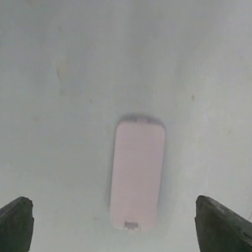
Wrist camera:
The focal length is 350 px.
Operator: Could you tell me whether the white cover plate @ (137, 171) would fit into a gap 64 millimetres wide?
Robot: yep
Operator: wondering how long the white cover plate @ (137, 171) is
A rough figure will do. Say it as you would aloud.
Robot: sixty-seven millimetres
